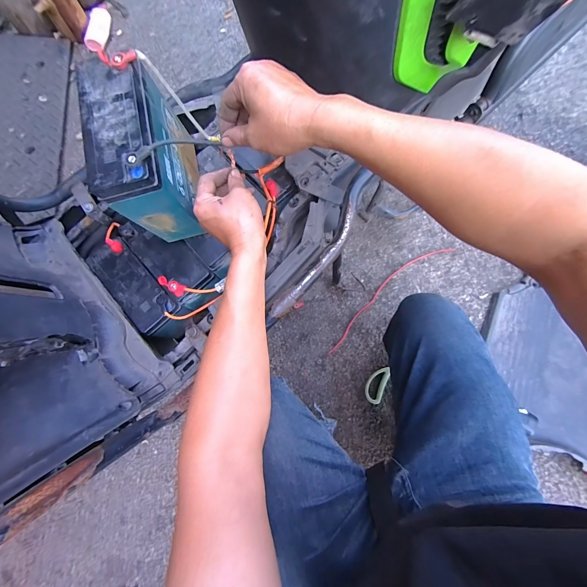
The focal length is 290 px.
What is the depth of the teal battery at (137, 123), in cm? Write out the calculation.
Edges: (138, 60), (157, 236)
Actual span ~ 24.6 cm
Apparent span = sqrt((157 - 138)**2 + (236 - 60)**2) = 177 px
Depth = focal length * actual span / apparent span = 290 * 24.6 / 177 = 40.3 cm
